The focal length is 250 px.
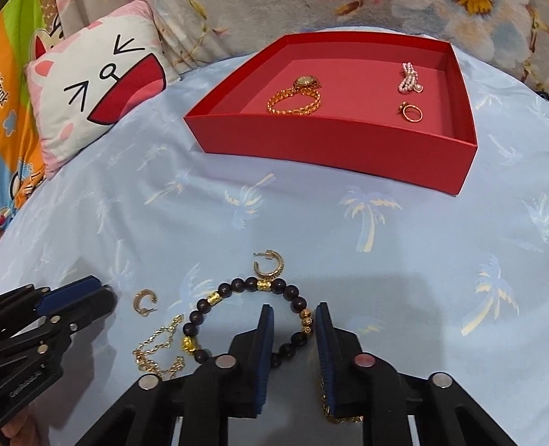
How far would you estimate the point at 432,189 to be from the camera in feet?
0.528

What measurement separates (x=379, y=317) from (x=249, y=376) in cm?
7.7

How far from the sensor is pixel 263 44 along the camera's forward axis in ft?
1.347

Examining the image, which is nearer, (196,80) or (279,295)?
(279,295)

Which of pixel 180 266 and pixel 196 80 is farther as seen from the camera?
pixel 196 80

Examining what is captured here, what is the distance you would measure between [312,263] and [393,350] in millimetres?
67

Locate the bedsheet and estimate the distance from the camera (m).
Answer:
[417, 262], 0.130 m

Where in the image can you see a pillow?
(96, 92)

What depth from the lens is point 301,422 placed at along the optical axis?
0.294 ft

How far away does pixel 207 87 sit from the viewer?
1.214 ft

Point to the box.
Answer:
(335, 149)

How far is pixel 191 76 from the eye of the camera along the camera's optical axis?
0.450 meters

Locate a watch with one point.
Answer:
(296, 94)

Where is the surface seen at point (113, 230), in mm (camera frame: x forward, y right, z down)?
(208, -152, 3)

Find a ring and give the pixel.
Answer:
(410,112)

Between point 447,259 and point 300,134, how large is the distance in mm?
130

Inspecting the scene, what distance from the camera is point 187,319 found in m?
0.136

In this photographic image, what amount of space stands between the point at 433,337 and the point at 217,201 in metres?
0.173

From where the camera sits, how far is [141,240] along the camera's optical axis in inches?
7.43

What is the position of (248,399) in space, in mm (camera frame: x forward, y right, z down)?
(60, -8, 50)

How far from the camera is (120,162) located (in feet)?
0.999

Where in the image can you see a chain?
(158, 348)

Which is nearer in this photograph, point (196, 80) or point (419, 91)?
point (419, 91)
